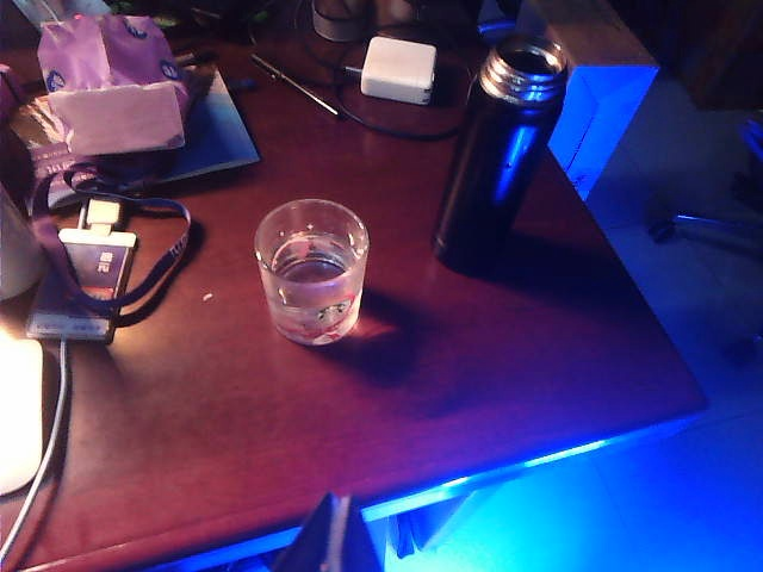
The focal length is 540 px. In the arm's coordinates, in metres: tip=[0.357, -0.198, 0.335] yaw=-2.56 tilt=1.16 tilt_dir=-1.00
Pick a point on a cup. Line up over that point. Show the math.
Cup: pixel (311, 273)
Spot straight below the gripper: below the picture
Error right in the picture ≈ -0.050 m
Error up in the picture ≈ 0.243 m
Picture right, in the arm's axes = (cos(yaw), sin(yaw)) = (cos(-2.56), sin(-2.56)) = (-0.836, -0.549)
Picture up, in the arm's axes = (-sin(yaw), cos(yaw)) = (0.549, -0.836)
Move = error right · picture right + error up · picture up = -0.050 · (-0.836, -0.549) + 0.243 · (0.549, -0.836) = (0.175, -0.176) m
Target = tip + move = (0.357, -0.198) + (0.175, -0.176) = (0.532, -0.374) m
Length of the move = √(0.175² + (-0.176)²) = 0.248 m
Lined up to begin with (within 0.02 m)? 0.248 ≥ 0.02, so no
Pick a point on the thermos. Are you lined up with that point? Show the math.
Thermos: pixel (496, 155)
Spot straight below the gripper: below the picture
Error right in the picture ≈ 0.083 m
Error up in the picture ≈ 0.278 m
Picture right, in the arm's axes = (cos(yaw), sin(yaw)) = (cos(-2.56), sin(-2.56)) = (-0.836, -0.549)
Picture up, in the arm's axes = (-sin(yaw), cos(yaw)) = (0.549, -0.836)
Move = error right · picture right + error up · picture up = 0.083 · (-0.836, -0.549) + 0.278 · (0.549, -0.836) = (0.083, -0.278) m
Target = tip + move = (0.357, -0.198) + (0.083, -0.278) = (0.440, -0.476) m
Length of the move = √(0.083² + (-0.278)²) = 0.290 m
Lined up (within 0.02 m)? 0.290 ≥ 0.02, so no
